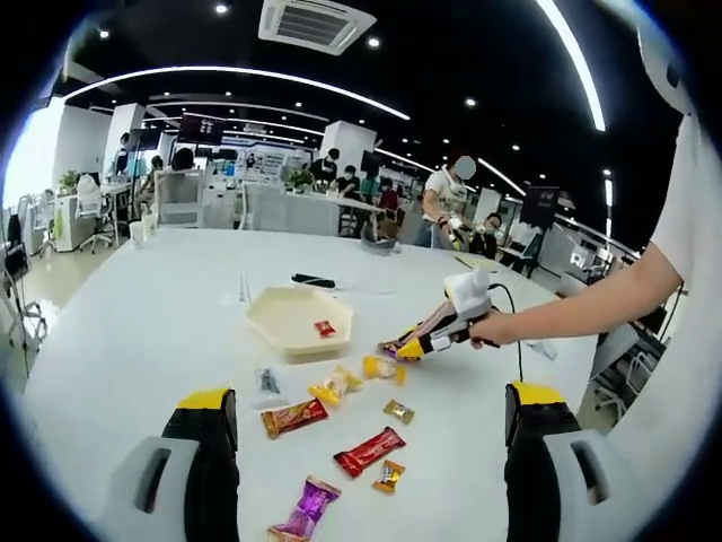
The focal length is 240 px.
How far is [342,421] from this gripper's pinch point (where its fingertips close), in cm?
21.3

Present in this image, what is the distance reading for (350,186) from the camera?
3950 millimetres

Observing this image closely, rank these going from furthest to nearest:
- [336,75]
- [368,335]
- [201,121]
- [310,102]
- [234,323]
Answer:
[310,102], [336,75], [201,121], [368,335], [234,323]

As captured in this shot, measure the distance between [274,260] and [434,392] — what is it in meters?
0.608

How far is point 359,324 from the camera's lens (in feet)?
1.694

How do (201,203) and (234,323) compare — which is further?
(201,203)

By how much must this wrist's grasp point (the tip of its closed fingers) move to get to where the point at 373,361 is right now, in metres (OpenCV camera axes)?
(0.016, 0.093, 0.268)

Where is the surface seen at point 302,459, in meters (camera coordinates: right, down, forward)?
(-0.073, 0.210, 0.211)

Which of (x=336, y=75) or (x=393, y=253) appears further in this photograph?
(x=336, y=75)

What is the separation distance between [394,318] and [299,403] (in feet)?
1.107

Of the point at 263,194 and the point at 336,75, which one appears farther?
the point at 336,75

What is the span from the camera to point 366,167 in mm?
3810

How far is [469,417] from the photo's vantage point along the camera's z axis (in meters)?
0.319

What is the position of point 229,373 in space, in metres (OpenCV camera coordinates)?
(-0.204, 0.142, 0.294)

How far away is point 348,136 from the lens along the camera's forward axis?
4812mm

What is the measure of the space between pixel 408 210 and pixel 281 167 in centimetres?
353.3

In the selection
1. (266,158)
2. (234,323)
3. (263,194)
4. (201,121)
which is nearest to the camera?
(234,323)

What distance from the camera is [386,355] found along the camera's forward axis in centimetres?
43.8

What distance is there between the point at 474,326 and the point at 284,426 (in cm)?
32.5

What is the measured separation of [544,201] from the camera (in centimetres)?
147.7

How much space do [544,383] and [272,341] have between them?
0.611 m

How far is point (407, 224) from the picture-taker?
4781mm

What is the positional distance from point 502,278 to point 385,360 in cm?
123.5

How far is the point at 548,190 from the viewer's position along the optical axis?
1.415m

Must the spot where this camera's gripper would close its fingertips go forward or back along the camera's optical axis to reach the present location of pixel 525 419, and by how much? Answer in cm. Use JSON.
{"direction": "back", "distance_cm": 6.1}

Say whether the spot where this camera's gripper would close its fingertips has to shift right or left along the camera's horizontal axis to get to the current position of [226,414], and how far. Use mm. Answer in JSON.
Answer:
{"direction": "left", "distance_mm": 57}

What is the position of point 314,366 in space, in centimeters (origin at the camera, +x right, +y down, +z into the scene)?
(-8.5, 14.5, 36.6)
